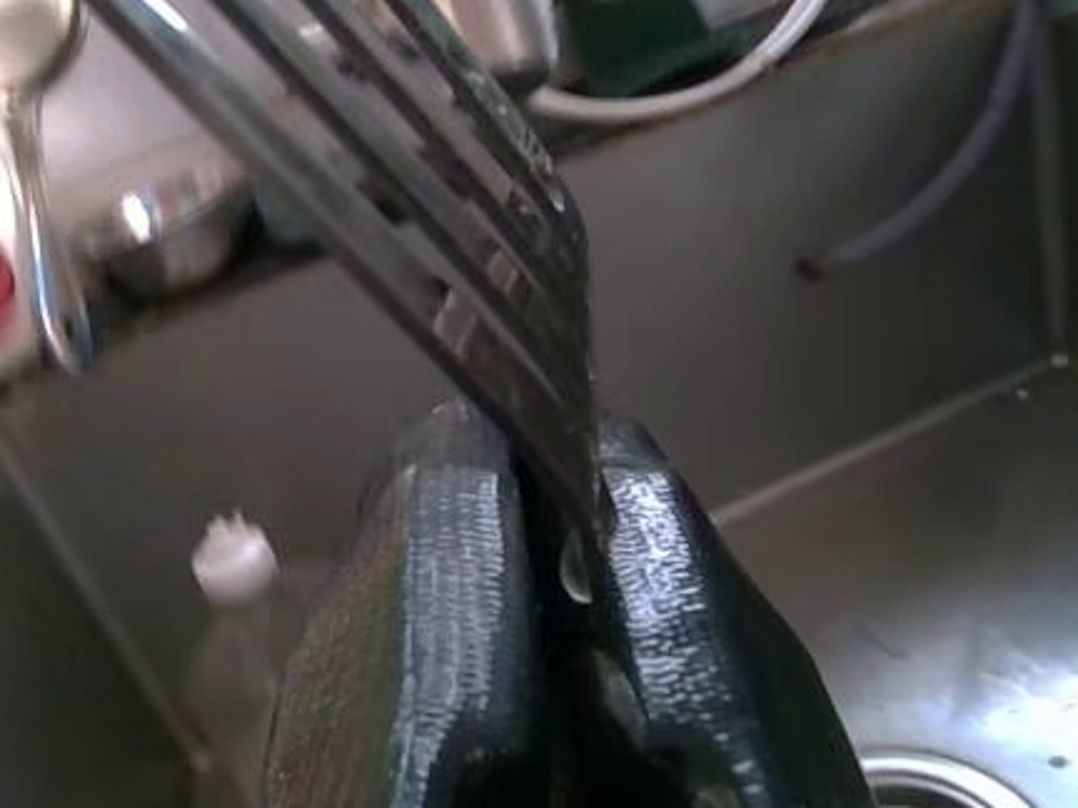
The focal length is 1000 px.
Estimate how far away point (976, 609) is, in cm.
44.0
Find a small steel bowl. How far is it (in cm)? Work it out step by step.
Pixel: (170, 230)
Endpoints: (87, 267), (248, 205)
Apparent size = √((248 − 87)² + (267 − 205)²) = 173 px
Physical size ≈ 7.4 cm
Depth = focal length × physical size / apparent size = 1000 × 7.4 / 173 = 42.8 cm
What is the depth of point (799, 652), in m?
0.06
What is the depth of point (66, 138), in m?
0.45
